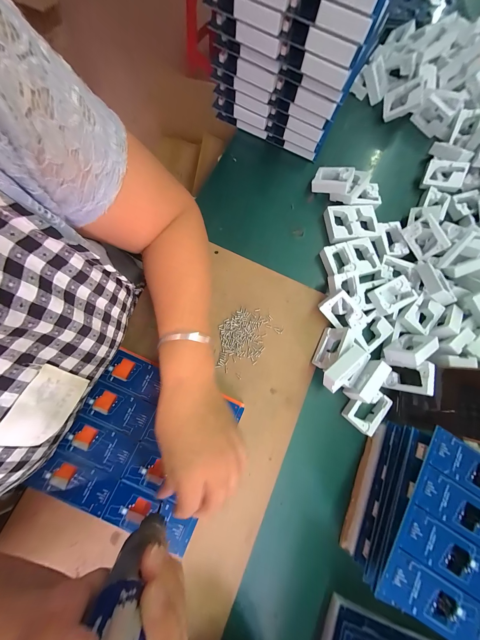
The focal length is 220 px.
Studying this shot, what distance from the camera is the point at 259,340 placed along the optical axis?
12.19 inches

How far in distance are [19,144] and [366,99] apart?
0.620 metres

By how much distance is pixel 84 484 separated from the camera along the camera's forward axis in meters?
0.240

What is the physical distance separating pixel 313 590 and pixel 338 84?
62.2 cm

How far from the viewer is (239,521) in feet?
0.878

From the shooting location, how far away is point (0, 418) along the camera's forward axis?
151 millimetres

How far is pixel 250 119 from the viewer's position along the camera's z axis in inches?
14.63

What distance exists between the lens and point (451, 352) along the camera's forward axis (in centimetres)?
27.4

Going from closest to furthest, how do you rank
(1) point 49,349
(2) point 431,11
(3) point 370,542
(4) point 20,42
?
(4) point 20,42 < (1) point 49,349 < (3) point 370,542 < (2) point 431,11

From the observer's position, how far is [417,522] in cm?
21.3

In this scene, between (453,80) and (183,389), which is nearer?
(183,389)

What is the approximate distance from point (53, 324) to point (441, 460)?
1.240 ft

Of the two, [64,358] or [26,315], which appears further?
[64,358]

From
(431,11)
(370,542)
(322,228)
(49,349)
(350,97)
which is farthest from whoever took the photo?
(431,11)

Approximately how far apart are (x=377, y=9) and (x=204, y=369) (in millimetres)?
411

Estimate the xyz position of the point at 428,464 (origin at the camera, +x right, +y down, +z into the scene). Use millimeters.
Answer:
(195, 150, 227)

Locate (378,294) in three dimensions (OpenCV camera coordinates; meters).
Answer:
(0.197, -0.037, 0.310)

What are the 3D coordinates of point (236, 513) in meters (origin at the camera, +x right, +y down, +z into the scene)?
(-0.005, 0.238, 0.270)

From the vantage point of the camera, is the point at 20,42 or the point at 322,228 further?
the point at 322,228

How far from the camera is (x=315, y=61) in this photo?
0.270 metres

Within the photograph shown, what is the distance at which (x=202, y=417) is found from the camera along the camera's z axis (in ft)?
0.656

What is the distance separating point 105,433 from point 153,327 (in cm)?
13.6

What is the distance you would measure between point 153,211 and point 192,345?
141 mm
